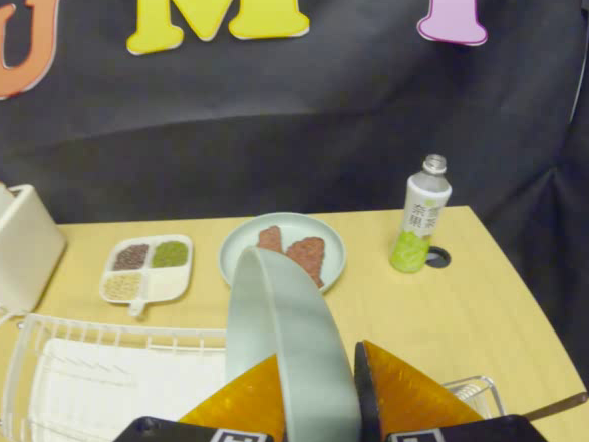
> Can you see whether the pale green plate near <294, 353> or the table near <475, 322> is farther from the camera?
table
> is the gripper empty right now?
No, it's holding a pale plate between its orange fingers.
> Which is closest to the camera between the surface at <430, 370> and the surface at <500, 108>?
surface at <430, 370>
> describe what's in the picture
A wrist-camera view of a light wood table against a black cloth backdrop with colorful letters, showing a gripper with orange fingers holding a pale plate, another plate with brown pieces of food, a sectioned white dish, a bottle and a white rack.
